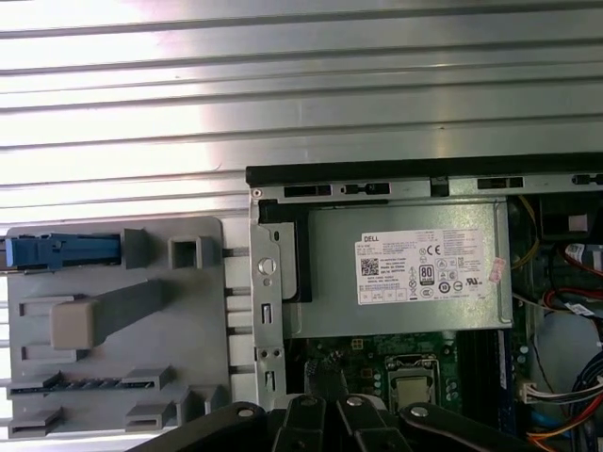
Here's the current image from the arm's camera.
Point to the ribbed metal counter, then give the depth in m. (311, 85), 0.38 meters
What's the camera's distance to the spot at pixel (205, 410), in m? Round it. 0.33 meters.
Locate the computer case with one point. (377, 175)
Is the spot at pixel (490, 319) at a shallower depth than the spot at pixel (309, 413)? No.
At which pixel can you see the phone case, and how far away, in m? Not in this picture.
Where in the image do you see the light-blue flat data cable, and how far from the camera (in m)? Not in the image.
